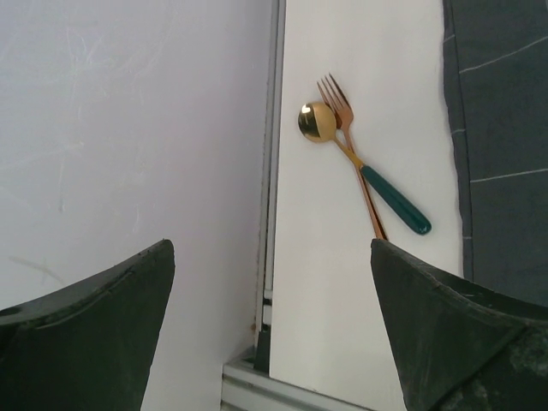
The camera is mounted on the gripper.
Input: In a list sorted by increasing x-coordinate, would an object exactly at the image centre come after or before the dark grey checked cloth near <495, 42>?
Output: Before
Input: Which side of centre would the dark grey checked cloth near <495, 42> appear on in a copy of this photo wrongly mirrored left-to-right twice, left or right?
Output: Right
